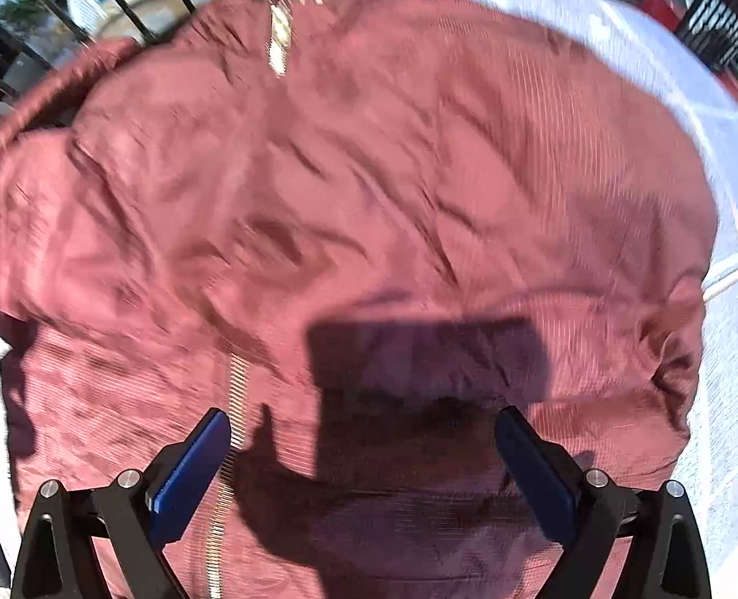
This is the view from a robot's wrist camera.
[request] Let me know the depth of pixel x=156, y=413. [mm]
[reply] Around 174 mm.
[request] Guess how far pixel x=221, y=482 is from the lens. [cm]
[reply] About 16.5 cm.
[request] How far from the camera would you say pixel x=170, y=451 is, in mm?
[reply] Pixel x=170, y=451 sits about 74 mm away.
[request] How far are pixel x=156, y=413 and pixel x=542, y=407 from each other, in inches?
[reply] They're about 9.4 in apart.
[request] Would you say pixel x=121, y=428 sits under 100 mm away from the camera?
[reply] Nope.
